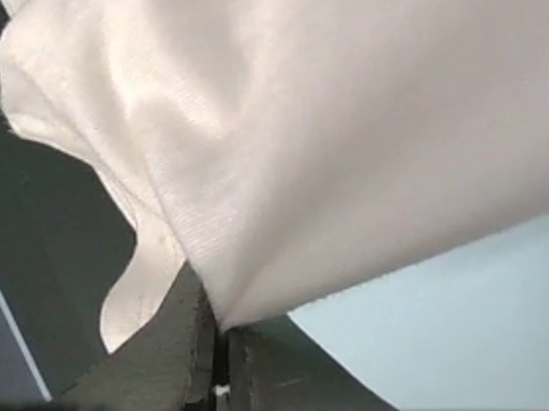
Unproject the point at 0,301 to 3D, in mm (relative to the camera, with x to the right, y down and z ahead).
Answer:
(-153, 51, 416)

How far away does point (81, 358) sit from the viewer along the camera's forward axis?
1.256 ft

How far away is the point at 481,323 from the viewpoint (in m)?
0.256

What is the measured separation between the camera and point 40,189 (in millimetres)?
369

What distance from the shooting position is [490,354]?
25.8 centimetres

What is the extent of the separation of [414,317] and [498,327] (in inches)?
1.18

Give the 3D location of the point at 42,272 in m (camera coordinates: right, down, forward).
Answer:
(-0.119, 0.032, 0.385)

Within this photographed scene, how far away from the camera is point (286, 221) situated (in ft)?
0.435

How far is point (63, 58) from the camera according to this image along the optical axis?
16.1cm

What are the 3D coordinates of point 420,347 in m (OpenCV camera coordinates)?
(0.051, 0.048, 0.273)

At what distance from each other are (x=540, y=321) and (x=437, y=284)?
3.5 cm

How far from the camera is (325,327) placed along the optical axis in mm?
294

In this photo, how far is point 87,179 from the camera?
13.65 inches

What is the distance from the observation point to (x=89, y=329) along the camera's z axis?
37.3cm
